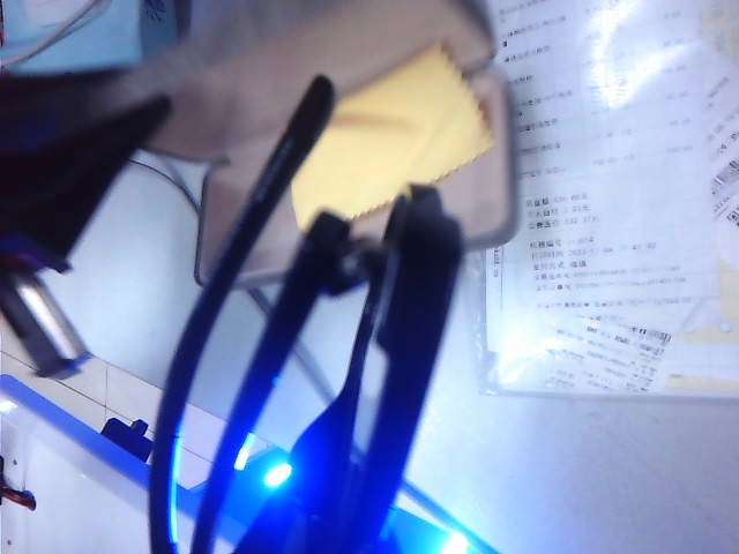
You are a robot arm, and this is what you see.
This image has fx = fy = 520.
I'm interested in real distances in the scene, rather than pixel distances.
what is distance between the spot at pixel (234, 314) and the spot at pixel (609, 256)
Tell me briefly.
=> I'd say 23.1 cm.
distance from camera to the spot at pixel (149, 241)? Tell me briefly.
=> Roughly 37.4 cm.
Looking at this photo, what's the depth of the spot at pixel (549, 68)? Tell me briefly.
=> Maybe 23.1 cm.
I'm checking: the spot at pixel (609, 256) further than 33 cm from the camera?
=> no
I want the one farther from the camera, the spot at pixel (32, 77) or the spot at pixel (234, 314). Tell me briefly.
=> I think the spot at pixel (234, 314).
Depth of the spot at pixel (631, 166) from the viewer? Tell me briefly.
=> Around 22.1 cm.
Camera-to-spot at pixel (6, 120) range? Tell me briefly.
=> Maybe 20.2 cm.
